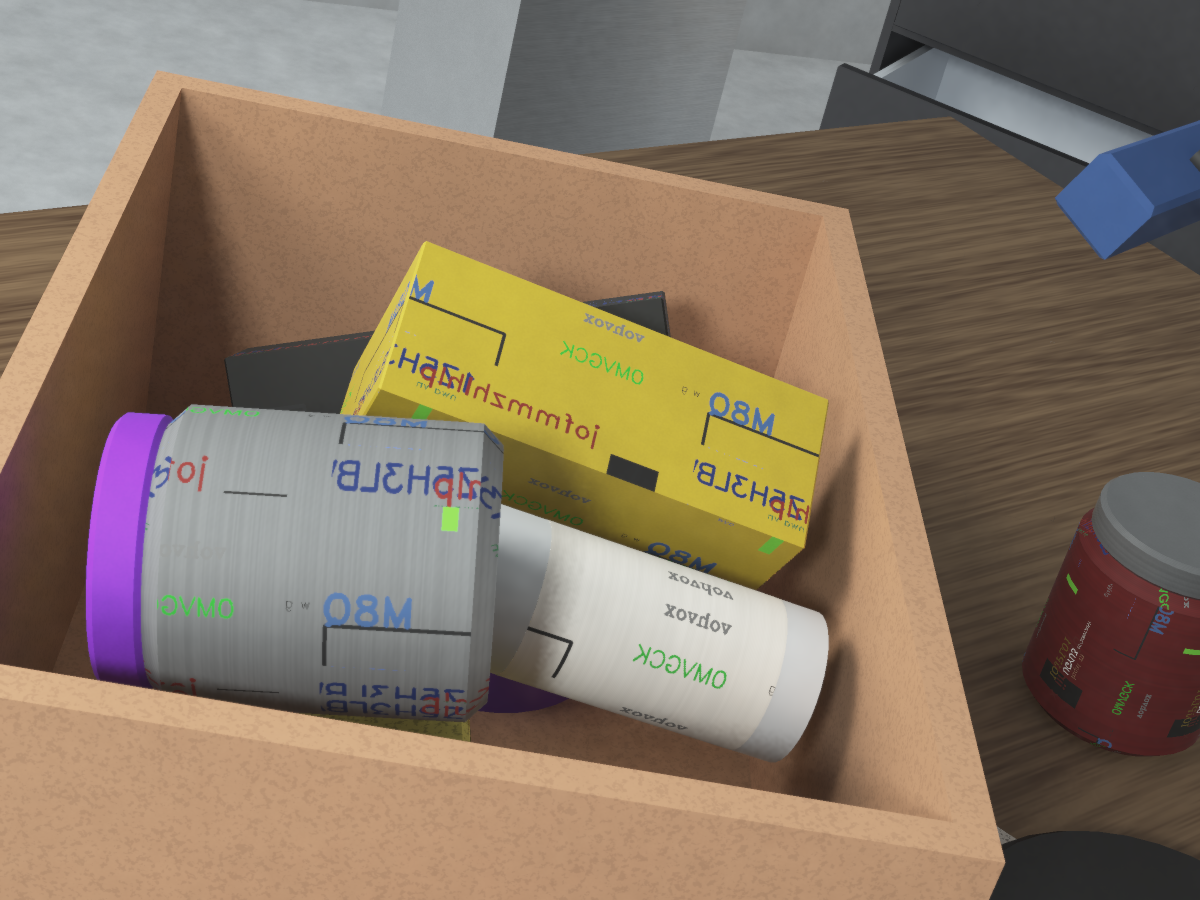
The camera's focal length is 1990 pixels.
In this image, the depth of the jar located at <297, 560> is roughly 53.3 cm.
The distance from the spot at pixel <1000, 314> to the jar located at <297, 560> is 76.1 cm.
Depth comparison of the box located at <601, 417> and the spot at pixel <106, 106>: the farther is the spot at pixel <106, 106>.
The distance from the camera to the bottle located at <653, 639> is 63.3 cm.
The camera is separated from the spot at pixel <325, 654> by 54.0 cm.
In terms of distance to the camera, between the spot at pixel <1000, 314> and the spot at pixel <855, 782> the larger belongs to the spot at pixel <1000, 314>.
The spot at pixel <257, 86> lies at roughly 292.8 cm from the camera.
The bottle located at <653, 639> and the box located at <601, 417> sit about 8.2 cm from each other.
